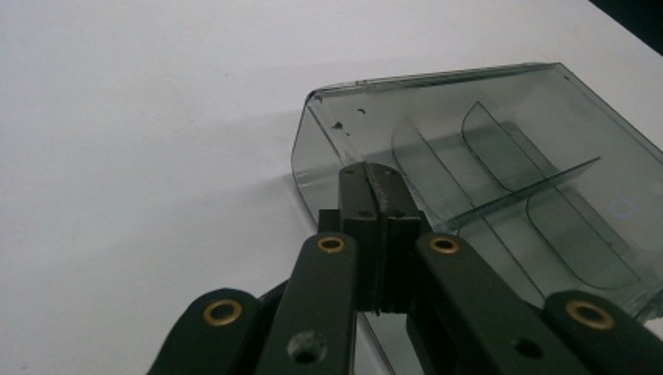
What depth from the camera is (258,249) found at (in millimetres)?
143

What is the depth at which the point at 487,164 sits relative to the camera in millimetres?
223

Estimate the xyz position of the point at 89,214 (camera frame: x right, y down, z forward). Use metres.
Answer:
(-0.094, 0.011, 0.131)

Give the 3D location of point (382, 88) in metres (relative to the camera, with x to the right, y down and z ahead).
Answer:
(0.026, -0.051, 0.175)

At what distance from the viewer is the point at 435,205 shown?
0.192m

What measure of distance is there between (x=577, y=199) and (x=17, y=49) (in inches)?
13.21

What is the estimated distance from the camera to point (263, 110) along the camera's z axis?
0.619 feet

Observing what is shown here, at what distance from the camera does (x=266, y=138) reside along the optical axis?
178 millimetres

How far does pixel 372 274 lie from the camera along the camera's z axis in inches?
3.24

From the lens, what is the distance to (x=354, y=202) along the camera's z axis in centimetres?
9.0

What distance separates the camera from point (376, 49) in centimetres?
25.7

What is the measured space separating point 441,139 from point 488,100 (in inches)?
1.77

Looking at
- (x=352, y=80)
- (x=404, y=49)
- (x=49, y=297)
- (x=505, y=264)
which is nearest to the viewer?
(x=49, y=297)

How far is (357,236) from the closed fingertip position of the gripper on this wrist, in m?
0.031

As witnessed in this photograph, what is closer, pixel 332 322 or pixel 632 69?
pixel 332 322

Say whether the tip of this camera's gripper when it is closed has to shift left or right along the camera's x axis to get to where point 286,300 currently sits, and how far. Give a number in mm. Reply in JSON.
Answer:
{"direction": "left", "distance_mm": 17}

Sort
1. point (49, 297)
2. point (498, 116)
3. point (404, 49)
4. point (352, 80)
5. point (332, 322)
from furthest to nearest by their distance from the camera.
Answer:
point (404, 49) > point (498, 116) > point (352, 80) > point (49, 297) > point (332, 322)

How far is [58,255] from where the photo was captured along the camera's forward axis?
0.120m

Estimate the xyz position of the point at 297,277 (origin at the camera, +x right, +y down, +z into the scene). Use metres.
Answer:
(-0.006, 0.017, 0.064)

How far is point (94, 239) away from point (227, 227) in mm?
48

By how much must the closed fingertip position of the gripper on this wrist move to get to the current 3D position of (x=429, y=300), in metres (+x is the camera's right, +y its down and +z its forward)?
(0.010, 0.021, -0.042)

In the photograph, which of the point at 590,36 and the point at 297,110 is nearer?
the point at 297,110

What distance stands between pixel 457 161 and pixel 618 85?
272mm

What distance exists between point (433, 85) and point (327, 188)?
0.320 ft

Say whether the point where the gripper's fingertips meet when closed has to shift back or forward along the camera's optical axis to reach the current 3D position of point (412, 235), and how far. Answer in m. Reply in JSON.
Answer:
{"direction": "back", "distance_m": 0.029}

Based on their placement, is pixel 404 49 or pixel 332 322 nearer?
pixel 332 322

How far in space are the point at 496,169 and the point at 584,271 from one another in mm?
76
